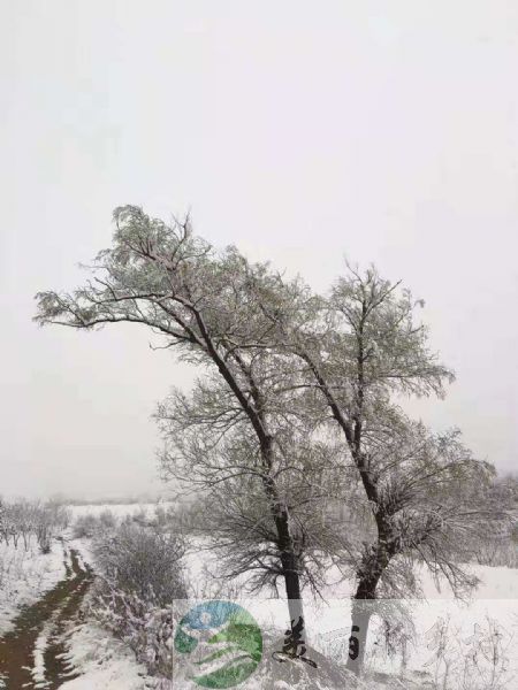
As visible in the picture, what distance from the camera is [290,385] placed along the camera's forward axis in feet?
28.7

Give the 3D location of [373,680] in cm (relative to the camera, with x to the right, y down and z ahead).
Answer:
(234, 684, 956)

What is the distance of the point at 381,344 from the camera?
9.58 meters

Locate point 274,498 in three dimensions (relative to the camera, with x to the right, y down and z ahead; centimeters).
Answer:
(26, 255, 779)

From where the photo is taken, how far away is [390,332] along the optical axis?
31.6ft

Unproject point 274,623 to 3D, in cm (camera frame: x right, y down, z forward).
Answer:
(33, 599, 1006)

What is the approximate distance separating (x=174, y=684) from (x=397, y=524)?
462 cm

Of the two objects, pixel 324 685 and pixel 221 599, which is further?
pixel 221 599

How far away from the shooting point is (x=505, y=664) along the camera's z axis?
11539mm

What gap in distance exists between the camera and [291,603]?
847cm

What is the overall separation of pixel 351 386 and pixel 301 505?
8.17 feet

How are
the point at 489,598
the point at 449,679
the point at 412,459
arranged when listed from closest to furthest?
1. the point at 412,459
2. the point at 449,679
3. the point at 489,598

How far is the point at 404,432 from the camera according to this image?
9.20 meters

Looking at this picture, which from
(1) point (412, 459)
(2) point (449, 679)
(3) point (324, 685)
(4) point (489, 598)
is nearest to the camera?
(3) point (324, 685)

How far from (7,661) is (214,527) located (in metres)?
4.71

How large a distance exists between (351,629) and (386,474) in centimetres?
357

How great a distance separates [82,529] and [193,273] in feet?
139

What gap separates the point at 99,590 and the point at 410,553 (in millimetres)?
10926

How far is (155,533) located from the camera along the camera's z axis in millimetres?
15477

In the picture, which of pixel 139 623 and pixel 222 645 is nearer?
pixel 222 645

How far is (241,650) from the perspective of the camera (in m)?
7.63

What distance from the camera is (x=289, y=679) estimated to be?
286 inches
